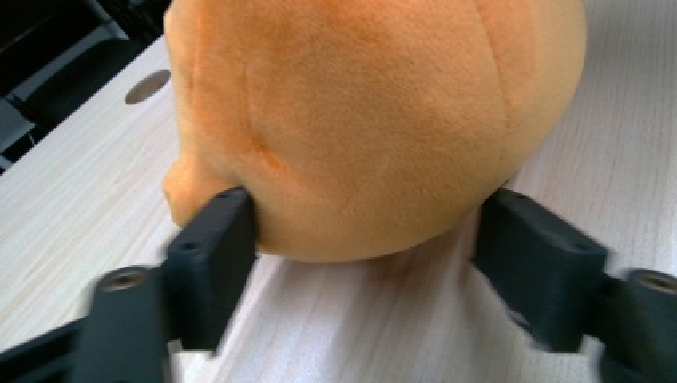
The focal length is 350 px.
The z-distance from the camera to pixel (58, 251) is 8 inches.
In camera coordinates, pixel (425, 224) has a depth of 3 inches.
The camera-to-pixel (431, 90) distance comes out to 3 inches.
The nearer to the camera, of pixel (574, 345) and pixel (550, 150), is pixel (574, 345).
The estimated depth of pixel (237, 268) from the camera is 3 inches.
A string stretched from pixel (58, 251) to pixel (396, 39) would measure 10 inches.
